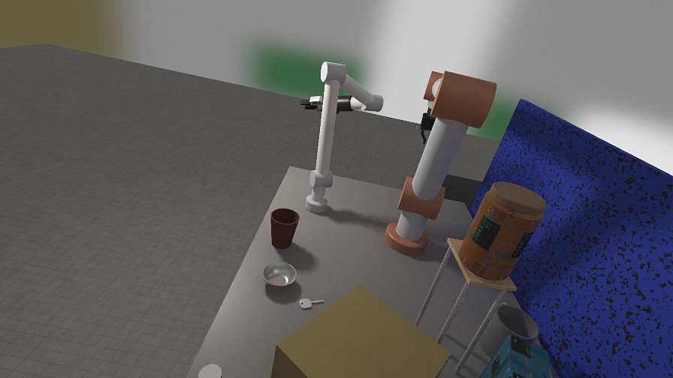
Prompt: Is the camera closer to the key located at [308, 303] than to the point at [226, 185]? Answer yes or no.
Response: Yes.

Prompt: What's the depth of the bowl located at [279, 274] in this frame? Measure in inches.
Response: Approximately 31.9in.

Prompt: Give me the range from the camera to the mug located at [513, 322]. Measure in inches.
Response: Approximately 29.7in.

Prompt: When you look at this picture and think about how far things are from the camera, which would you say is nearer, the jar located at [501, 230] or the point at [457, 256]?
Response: The jar located at [501, 230].

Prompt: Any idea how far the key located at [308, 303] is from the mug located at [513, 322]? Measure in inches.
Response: Approximately 18.4in.

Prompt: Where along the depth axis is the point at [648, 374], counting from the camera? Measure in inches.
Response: Approximately 22.6in.

